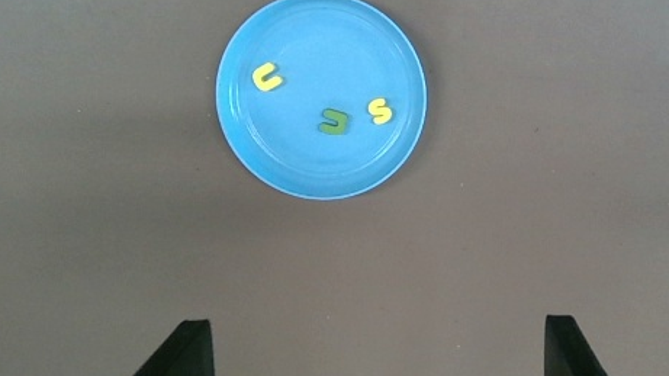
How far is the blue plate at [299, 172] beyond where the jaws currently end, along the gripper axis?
Approximately 393 mm

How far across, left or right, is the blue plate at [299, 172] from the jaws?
108 mm left

